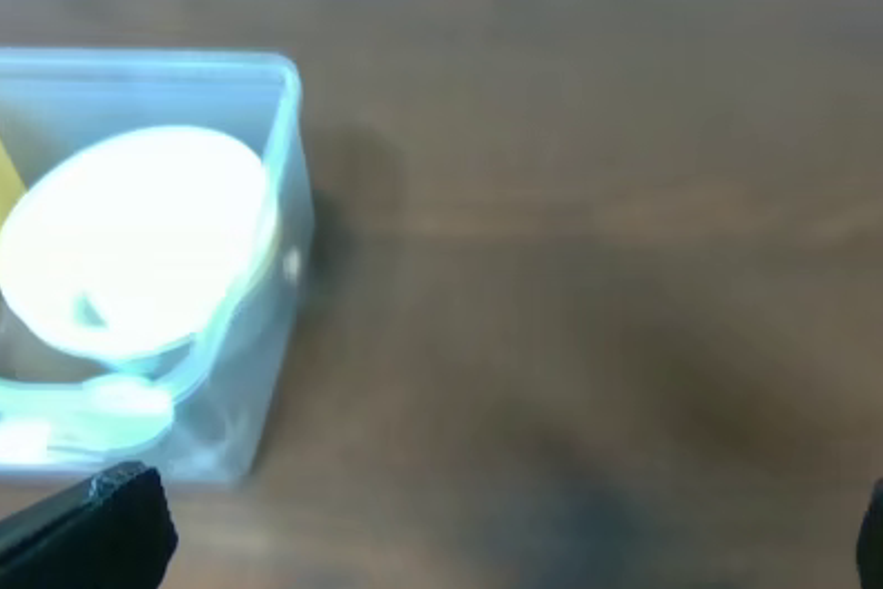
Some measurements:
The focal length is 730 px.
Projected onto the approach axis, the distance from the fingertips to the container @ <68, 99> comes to 11.1 in.
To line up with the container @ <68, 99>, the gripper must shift left.
